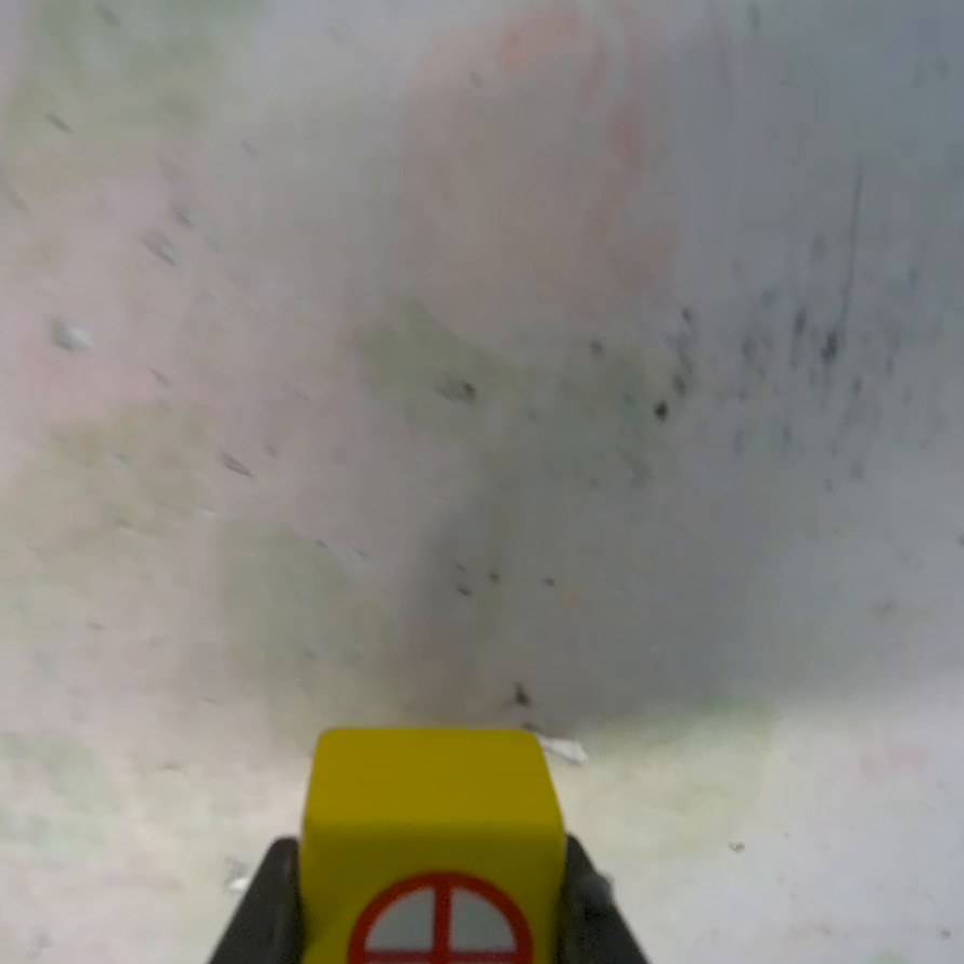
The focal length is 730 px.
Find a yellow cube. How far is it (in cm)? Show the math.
Pixel: (431, 862)
Opposite edges: (299, 889), (558, 889)
Size in pixels = 558 - 299 = 259 px
Real size ≈ 2.9 cm
Distance from the camera = focal length × real size / size in pixels = 730 × 2.9 / 259 = 8.2 cm
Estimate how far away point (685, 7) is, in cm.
10.7
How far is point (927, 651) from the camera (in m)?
0.121
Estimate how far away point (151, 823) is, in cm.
12.7
